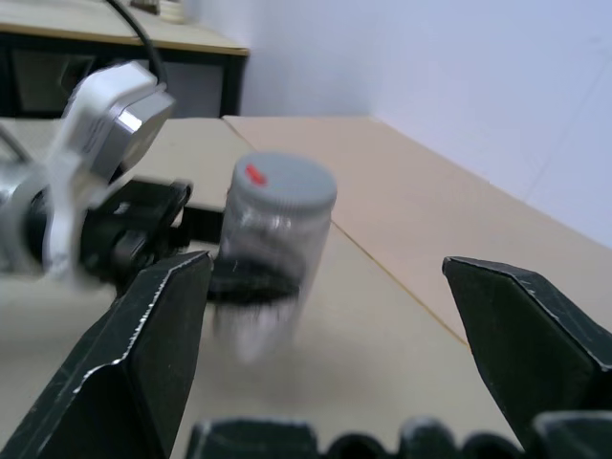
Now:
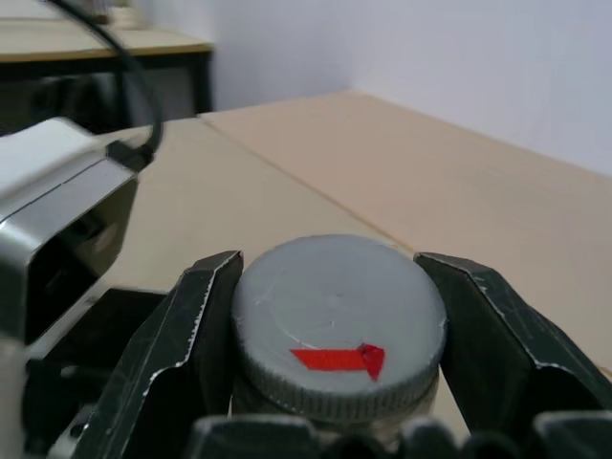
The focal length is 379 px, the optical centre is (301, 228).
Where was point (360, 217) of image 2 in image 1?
[347, 231]
